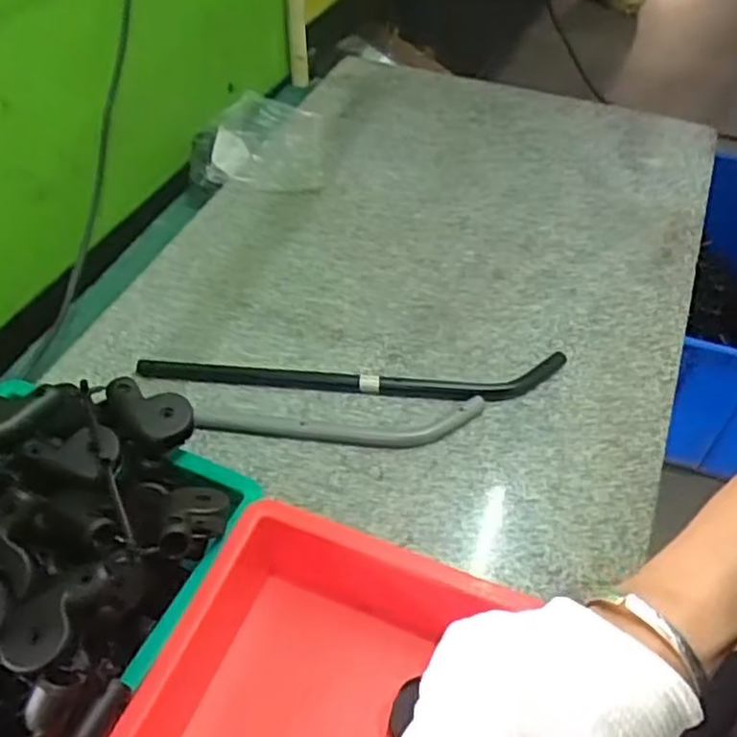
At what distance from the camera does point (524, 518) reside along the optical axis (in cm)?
62.9

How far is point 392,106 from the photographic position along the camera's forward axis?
1070mm

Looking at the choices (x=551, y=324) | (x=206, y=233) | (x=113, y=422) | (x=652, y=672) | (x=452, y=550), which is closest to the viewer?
(x=652, y=672)

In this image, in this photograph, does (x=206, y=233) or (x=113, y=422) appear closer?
(x=113, y=422)

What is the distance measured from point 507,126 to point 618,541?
2.148ft

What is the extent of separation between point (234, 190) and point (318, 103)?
0.237 meters

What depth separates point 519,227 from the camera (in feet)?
2.885

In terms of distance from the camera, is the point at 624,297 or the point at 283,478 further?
the point at 624,297

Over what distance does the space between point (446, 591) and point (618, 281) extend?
18.06 inches

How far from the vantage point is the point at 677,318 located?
2.534ft

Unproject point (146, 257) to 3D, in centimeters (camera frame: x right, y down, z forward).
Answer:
(-27.7, -13.8, 90.4)

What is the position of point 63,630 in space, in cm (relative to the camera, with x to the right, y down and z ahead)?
(-17.6, 15.1, 41.9)

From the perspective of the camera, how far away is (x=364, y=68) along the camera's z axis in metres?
1.168

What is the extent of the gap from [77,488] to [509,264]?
53.2 cm

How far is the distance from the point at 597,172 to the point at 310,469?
57.2cm

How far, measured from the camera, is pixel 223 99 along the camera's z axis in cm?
102.7

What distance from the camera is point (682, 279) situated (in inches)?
32.14

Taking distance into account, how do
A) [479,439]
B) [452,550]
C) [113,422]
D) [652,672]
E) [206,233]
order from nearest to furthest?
[652,672], [113,422], [452,550], [479,439], [206,233]

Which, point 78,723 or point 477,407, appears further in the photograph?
point 477,407

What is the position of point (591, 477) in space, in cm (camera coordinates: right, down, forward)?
(20.1, 9.8, 65.3)

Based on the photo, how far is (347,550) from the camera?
526 mm

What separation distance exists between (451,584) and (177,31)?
0.795 metres

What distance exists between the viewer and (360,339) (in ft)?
2.546
